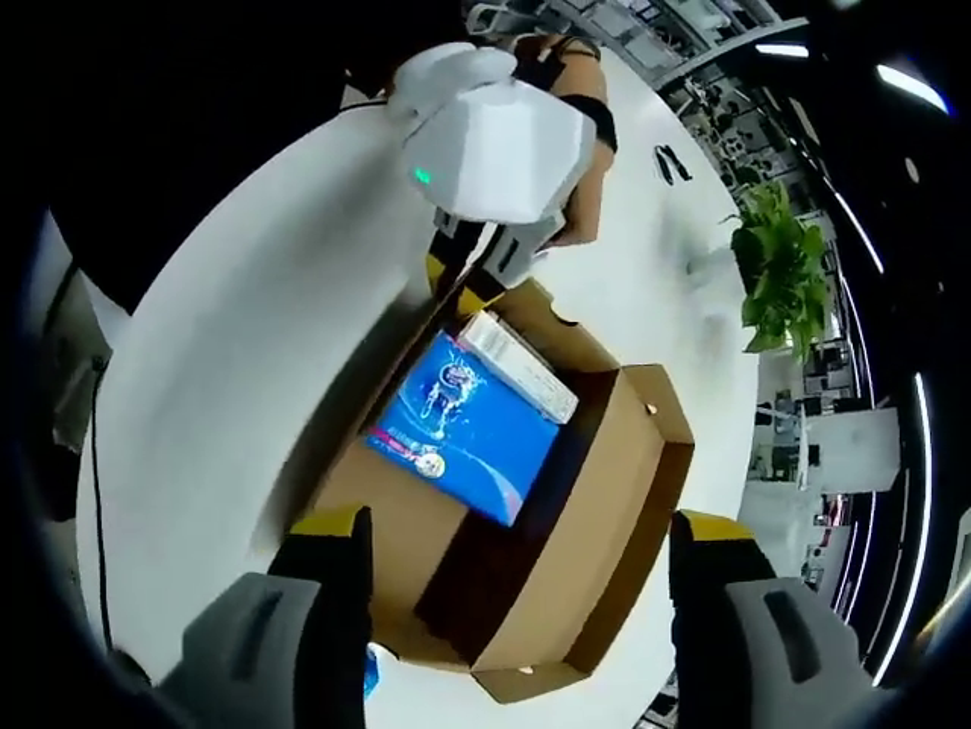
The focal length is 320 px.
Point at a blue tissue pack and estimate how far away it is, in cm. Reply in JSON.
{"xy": [452, 426], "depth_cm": 22.0}
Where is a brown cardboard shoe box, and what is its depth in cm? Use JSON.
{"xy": [524, 603], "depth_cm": 20.0}
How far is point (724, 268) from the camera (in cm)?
50.4
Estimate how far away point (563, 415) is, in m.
0.268
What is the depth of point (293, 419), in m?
0.211
